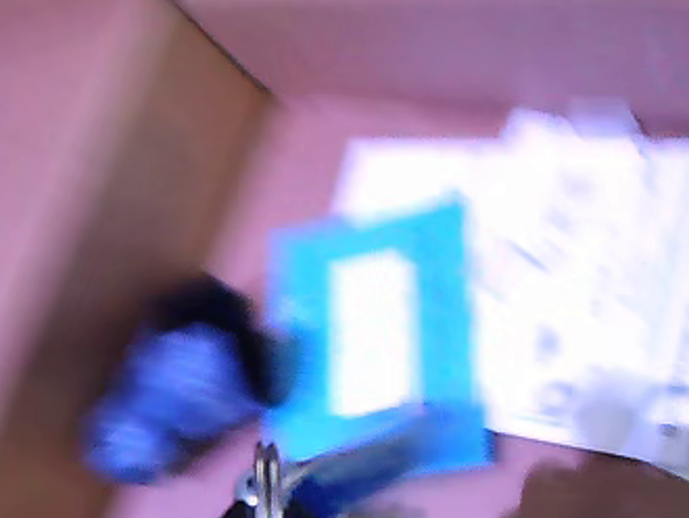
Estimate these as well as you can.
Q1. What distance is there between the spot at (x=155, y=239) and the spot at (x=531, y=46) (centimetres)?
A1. 12.3

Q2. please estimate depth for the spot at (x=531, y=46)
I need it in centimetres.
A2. 23.5

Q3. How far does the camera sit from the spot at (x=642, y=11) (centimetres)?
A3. 20.6

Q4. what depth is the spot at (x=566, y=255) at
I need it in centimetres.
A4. 25.6

